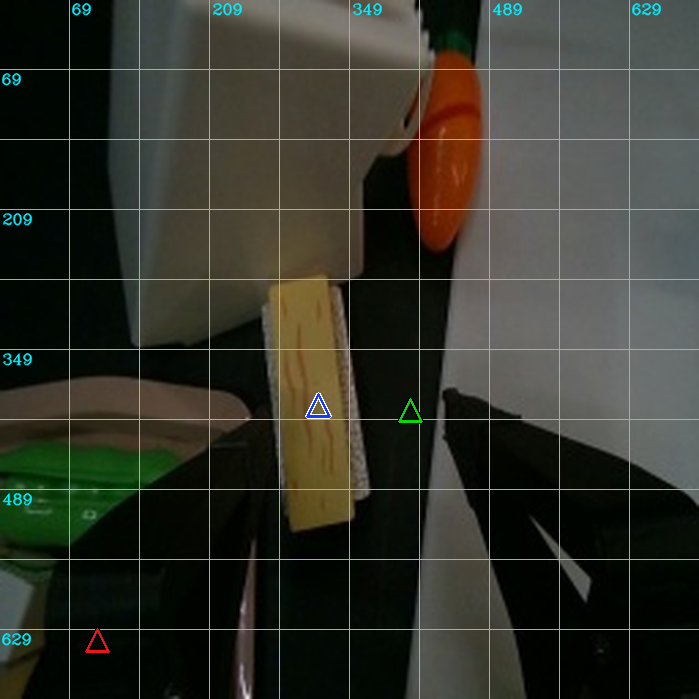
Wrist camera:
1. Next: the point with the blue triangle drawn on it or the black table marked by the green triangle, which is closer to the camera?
the point with the blue triangle drawn on it
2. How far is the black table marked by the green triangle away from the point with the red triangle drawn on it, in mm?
143mm
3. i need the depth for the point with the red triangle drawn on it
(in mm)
68mm
